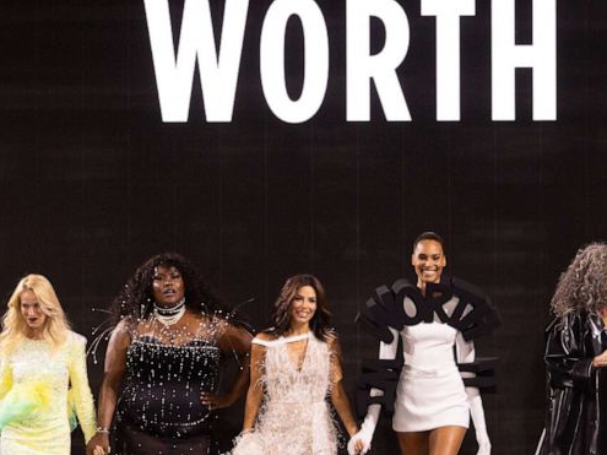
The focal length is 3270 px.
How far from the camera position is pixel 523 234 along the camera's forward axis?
63.0 ft

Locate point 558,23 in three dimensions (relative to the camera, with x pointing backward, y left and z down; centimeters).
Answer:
(-1937, -151, -121)

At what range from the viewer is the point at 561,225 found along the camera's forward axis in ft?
63.1

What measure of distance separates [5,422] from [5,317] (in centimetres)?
71

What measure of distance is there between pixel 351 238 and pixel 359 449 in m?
2.99

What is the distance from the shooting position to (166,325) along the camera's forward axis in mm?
17019

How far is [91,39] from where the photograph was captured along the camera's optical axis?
1952 centimetres

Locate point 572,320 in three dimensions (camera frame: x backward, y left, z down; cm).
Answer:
(-1754, -144, 50)

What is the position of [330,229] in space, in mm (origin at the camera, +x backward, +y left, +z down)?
(-19303, -159, 14)

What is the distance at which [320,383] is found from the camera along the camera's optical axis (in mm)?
16694

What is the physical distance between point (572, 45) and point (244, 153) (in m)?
2.05

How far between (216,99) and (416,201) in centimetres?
133

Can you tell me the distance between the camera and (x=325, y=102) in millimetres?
19398

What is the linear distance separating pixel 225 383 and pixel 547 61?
269 cm

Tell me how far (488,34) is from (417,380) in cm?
330

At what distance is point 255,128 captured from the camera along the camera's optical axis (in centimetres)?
1940

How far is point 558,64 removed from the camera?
63.6ft

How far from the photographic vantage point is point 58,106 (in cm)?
1947
